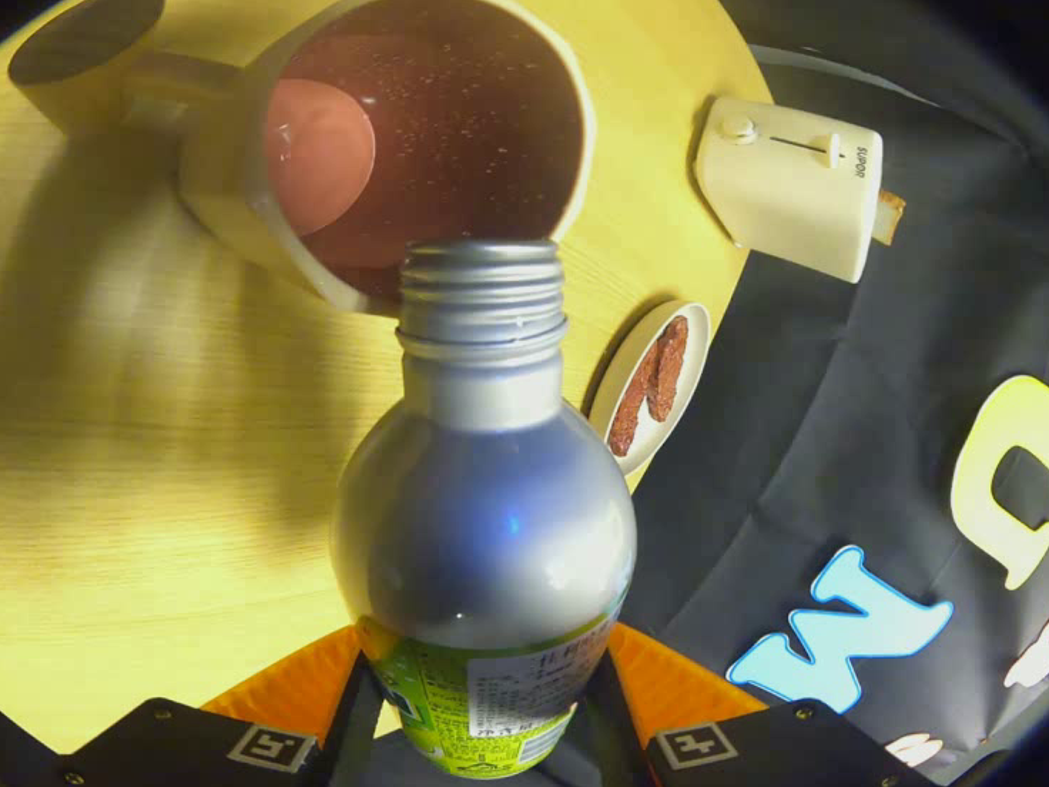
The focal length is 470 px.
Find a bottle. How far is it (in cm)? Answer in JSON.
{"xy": [482, 519], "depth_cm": 7.2}
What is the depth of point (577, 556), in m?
0.07
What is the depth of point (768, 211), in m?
0.31
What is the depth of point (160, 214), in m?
0.13
